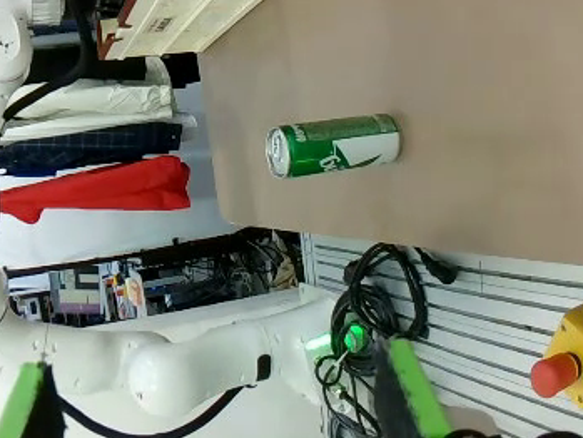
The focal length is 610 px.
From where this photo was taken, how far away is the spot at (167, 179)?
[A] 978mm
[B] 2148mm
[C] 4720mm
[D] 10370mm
[B] 2148mm
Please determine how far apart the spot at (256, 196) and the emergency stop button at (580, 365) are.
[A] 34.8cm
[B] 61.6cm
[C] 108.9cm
[B] 61.6cm
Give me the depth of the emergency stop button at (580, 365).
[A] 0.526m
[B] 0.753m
[A] 0.526m
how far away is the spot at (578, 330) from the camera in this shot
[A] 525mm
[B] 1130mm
[A] 525mm
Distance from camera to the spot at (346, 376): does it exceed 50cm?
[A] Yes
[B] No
[A] Yes
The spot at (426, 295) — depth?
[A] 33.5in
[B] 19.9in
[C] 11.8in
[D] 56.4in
[A] 33.5in
